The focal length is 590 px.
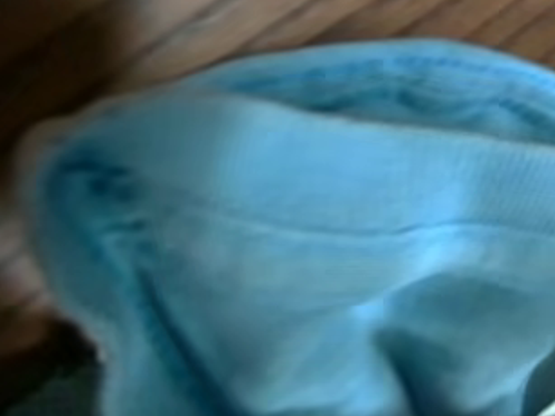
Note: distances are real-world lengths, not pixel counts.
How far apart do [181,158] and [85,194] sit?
15 millimetres

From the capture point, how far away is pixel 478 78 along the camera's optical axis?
0.10 metres

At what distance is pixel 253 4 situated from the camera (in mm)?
92

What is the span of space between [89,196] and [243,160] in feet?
0.07

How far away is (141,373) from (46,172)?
33 millimetres

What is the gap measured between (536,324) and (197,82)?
73 mm

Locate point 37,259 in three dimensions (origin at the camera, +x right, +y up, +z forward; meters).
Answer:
(-0.034, -0.007, 0.093)

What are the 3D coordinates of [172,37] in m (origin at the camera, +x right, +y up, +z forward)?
(-0.015, 0.025, 0.089)

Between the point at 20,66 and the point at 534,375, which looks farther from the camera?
the point at 534,375

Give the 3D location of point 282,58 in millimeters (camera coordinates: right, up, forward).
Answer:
(1, 24, 94)

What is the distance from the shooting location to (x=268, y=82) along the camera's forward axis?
0.10 m

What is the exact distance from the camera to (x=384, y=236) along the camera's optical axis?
0.301 feet

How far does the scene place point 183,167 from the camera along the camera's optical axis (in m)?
0.09

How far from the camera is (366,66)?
0.319 ft

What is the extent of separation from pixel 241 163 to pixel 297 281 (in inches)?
0.79

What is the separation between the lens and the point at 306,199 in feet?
0.29

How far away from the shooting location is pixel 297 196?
0.09 meters

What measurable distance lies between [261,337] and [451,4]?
0.227ft

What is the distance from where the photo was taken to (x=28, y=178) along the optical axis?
0.289ft
